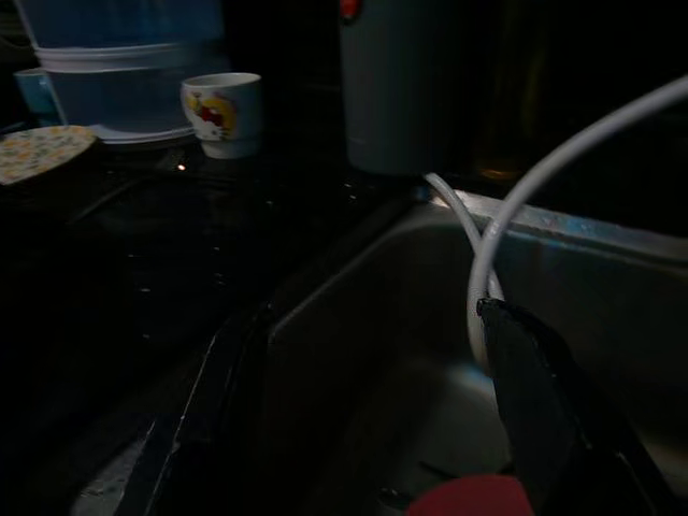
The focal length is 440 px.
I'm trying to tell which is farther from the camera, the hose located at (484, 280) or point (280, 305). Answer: Point (280, 305), by depth.
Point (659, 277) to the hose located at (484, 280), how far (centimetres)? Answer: It's about 18.6 cm.
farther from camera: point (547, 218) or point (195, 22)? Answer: Point (195, 22), it's more distant.
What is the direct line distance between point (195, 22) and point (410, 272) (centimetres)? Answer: Estimated: 41.3 cm.
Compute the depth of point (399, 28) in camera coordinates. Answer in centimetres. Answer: About 36.0 cm.
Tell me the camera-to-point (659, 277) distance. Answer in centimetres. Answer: Its depth is about 34.4 cm.
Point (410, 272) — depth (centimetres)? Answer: Depth: 41.3 cm.
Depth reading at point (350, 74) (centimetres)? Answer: The camera is 41.0 cm from point (350, 74).
